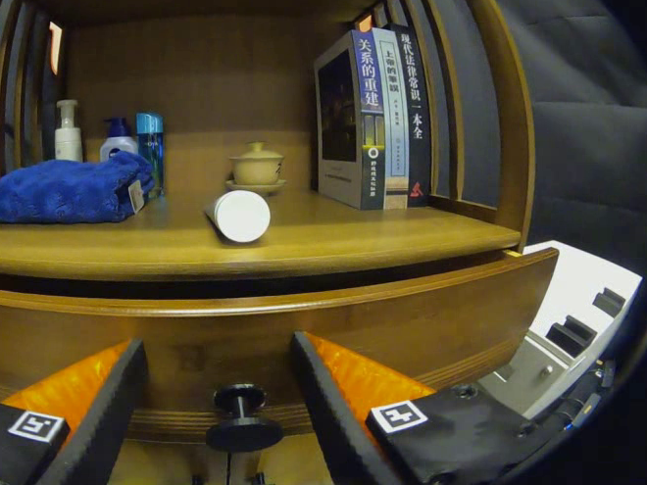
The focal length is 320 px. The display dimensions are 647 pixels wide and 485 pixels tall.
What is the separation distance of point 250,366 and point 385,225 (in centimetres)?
20.5

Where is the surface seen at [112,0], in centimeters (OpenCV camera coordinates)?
(-28.4, -44.1, 27.6)

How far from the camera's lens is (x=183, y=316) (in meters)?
0.133

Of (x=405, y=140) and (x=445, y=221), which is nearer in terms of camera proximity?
(x=445, y=221)

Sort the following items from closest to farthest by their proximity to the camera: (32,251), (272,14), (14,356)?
(14,356) < (32,251) < (272,14)

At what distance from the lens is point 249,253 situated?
215 millimetres

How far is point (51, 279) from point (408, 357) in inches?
9.58

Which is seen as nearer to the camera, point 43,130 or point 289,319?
point 289,319

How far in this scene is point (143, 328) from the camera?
12.7cm

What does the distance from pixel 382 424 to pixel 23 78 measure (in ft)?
1.716

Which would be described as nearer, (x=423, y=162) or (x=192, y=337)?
(x=192, y=337)

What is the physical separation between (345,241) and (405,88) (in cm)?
25.7

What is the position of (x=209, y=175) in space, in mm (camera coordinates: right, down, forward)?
(-189, -130, 505)

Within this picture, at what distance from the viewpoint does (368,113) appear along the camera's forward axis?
13.66 inches

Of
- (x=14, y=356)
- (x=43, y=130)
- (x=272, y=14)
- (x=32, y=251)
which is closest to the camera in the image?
(x=14, y=356)

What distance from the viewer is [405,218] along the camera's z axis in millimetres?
344

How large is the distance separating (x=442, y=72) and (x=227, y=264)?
369 mm

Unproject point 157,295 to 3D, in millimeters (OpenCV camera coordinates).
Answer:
(-103, 41, 183)

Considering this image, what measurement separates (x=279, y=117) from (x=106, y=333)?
0.499m

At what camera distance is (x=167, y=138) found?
46.1 centimetres

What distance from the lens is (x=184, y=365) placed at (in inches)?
5.45

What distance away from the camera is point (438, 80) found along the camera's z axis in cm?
35.7

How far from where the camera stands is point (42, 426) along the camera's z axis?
47 mm
